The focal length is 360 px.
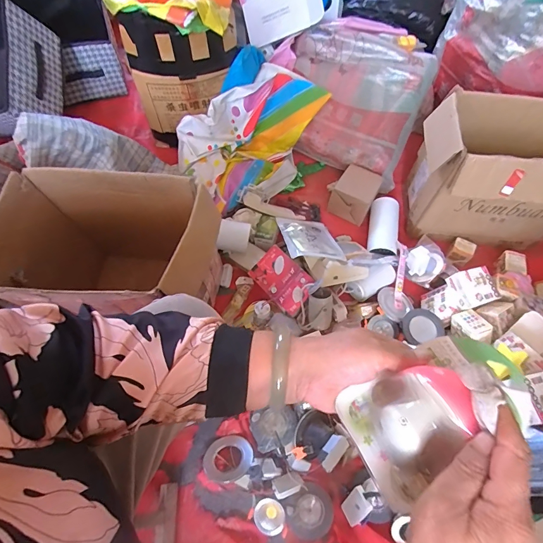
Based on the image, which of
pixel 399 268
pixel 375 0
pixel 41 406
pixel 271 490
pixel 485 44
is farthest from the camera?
pixel 375 0

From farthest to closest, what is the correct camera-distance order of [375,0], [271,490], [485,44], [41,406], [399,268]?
[375,0], [485,44], [399,268], [271,490], [41,406]

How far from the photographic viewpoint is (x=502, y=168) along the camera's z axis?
0.754 meters

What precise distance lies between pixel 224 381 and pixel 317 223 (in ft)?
2.456

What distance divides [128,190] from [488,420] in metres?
0.673

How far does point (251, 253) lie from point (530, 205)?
691mm

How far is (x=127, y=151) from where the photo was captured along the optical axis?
3.428 ft

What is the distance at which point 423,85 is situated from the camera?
0.961m

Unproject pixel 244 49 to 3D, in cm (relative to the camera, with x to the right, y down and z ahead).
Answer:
(-7.3, -60.4, 96.7)

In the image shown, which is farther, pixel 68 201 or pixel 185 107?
pixel 185 107

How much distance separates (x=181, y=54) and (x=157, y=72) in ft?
0.333

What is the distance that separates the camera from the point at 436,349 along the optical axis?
321mm

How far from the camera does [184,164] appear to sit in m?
1.060

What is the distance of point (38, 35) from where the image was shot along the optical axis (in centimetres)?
100.3

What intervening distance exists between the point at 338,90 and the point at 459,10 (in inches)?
16.27

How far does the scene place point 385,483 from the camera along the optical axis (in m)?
0.287

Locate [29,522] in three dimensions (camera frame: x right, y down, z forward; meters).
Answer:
(-0.142, 0.147, 0.209)

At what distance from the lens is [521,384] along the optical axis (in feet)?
0.964

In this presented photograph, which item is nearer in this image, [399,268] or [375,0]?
[399,268]

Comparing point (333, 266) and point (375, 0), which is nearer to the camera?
point (333, 266)

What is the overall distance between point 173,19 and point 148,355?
0.828 meters

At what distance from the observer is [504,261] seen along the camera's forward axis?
933 mm

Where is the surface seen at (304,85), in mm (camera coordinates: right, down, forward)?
(94, -537, 1025)
